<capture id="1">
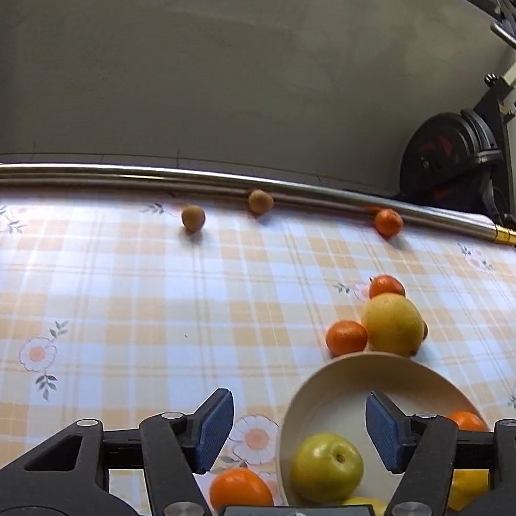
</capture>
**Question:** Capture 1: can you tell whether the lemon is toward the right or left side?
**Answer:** right

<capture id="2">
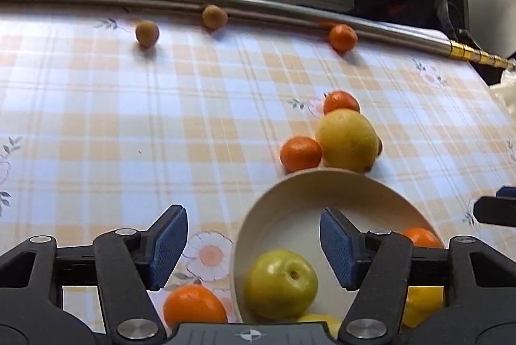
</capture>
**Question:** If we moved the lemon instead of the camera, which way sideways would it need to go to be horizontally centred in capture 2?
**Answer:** left

